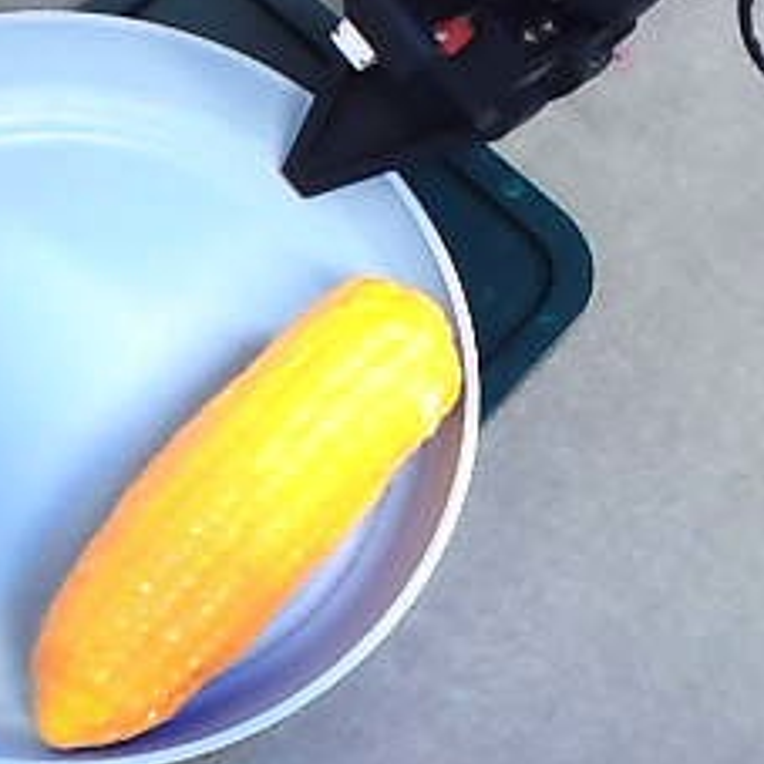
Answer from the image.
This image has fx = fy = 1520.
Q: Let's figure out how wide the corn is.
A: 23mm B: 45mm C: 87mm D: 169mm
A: B
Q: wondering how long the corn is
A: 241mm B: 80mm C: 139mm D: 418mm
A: C
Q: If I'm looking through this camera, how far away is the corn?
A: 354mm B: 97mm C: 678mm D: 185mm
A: A
